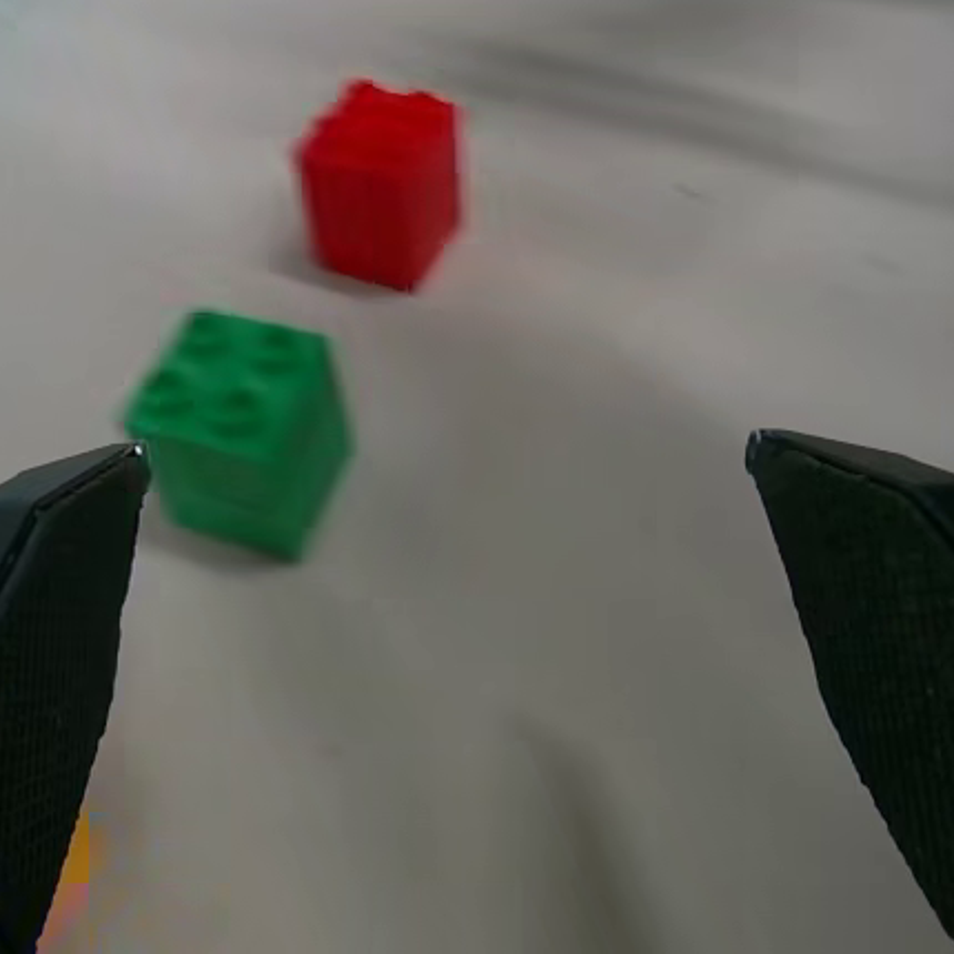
If a printer prints this photo starting from its bottom edge, which of the red cube at (380, 183) or the green cube at (242, 420) gets printed first? Answer: the green cube
Suppose a haze effect is added that grows stronger toward the bottom of the picture; which of the red cube at (380, 183) or the green cube at (242, 420) looks hazier? Answer: the green cube
Sorting detections by x ascending, would the green cube at (242, 420) come after or before an object sitting exactly at the image centre? Answer: before
